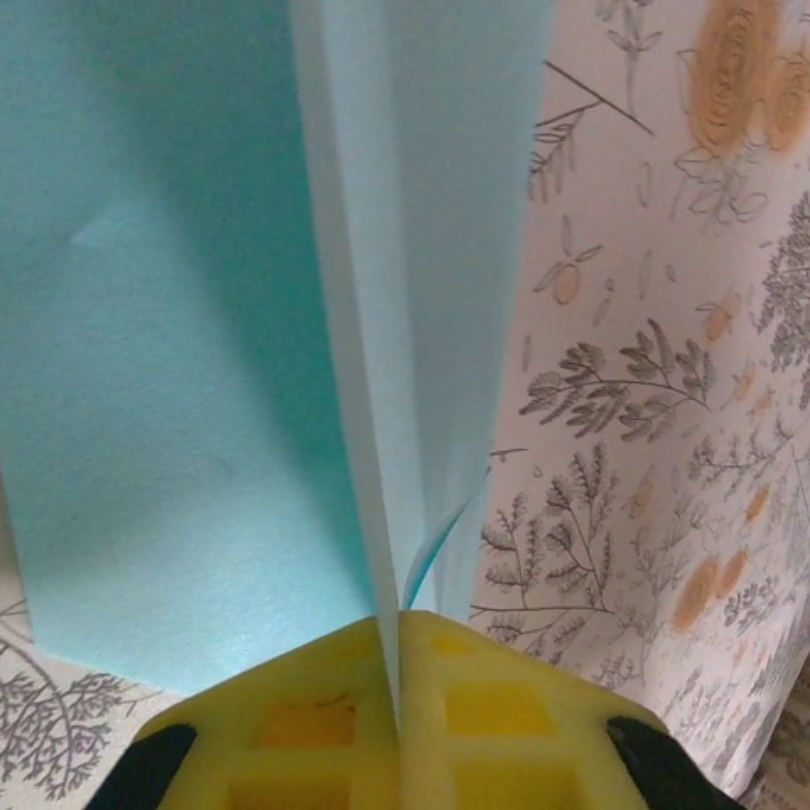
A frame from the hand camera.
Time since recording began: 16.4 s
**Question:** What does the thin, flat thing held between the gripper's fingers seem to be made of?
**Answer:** It seems to be made of paper.

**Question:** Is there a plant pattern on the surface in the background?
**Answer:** Yes, the background surface is printed with leafy branches and other plant shapes.

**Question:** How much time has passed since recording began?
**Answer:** 16.4 seconds have passed since recording began.

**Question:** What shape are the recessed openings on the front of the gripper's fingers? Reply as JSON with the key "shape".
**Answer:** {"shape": "rectangular"}

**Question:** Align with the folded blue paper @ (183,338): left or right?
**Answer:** Left.

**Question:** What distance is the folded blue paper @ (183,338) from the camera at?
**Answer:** About 9.4 cm.

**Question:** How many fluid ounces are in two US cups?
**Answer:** There are 16 US fluid ounces in two US cups.

